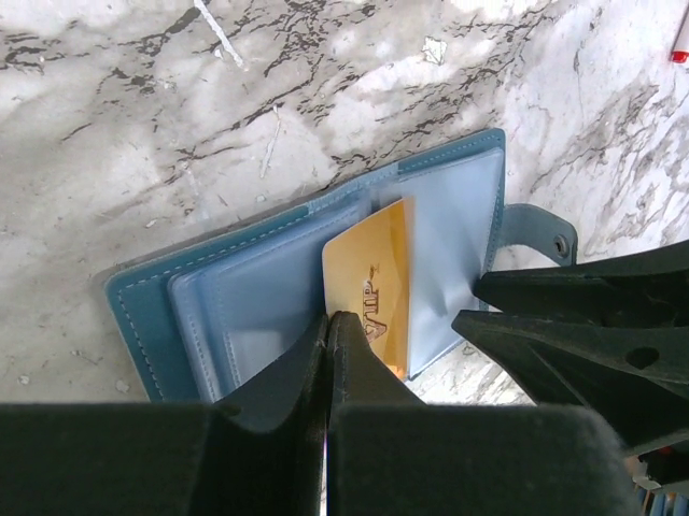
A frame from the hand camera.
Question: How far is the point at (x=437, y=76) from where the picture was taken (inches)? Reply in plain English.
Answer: The point at (x=437, y=76) has a depth from the camera of 6.4in.

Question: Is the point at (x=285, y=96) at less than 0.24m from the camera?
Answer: yes

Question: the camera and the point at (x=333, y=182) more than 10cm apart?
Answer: yes

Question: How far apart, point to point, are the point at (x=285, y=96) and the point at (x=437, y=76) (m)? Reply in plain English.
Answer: The distance separating the point at (x=285, y=96) and the point at (x=437, y=76) is roughly 0.062m.

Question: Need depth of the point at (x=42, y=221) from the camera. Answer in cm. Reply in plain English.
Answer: Measured from the camera, the point at (x=42, y=221) is 10.3cm away.

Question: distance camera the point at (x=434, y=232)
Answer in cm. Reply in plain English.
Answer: The distance between the lens and the point at (x=434, y=232) is 18.3cm.

